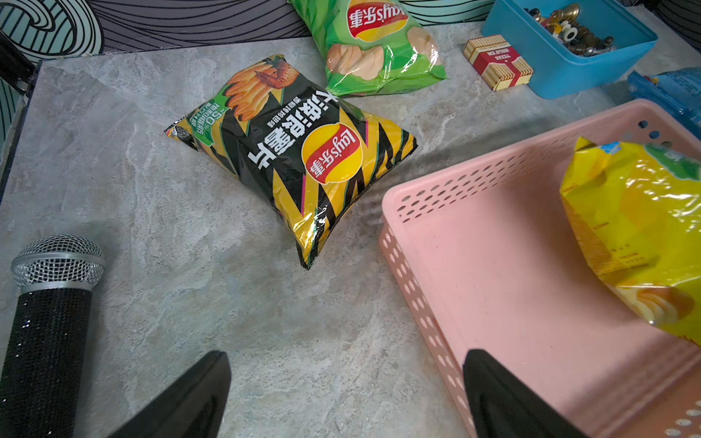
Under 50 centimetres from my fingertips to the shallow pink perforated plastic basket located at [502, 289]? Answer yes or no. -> Yes.
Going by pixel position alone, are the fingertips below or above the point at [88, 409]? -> Above.
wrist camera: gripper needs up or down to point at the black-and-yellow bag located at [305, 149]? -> Up.
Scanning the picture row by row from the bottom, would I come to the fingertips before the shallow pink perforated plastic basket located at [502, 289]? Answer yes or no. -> Yes.
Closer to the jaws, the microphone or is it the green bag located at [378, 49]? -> The microphone.
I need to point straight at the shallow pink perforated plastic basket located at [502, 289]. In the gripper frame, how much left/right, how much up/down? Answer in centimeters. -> 16.1 centimetres right; 8.3 centimetres down.
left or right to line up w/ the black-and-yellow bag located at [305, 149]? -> Left.
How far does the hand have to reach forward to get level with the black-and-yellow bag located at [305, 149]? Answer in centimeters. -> 16.7 centimetres.
